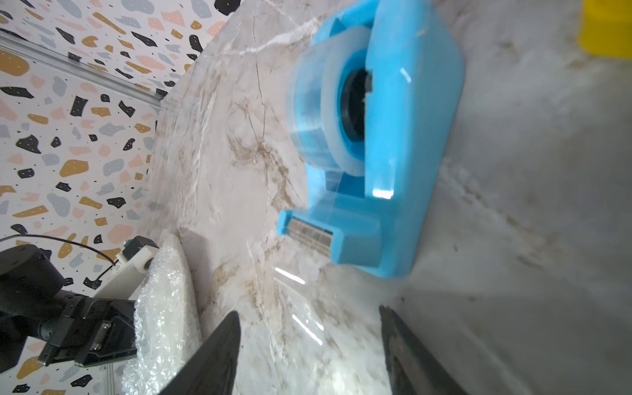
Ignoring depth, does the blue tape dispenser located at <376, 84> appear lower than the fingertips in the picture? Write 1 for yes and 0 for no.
0.
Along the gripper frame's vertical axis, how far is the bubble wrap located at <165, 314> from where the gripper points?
Shift 4.0in down.
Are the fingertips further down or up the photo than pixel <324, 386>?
In the photo, the fingertips appear further up.
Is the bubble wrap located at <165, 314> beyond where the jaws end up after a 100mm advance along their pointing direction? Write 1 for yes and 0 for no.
0
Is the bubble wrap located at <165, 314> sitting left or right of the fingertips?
Looks like left.
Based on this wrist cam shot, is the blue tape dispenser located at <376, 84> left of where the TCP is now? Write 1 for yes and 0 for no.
0
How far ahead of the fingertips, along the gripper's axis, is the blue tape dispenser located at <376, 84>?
Around 0.7in forward.
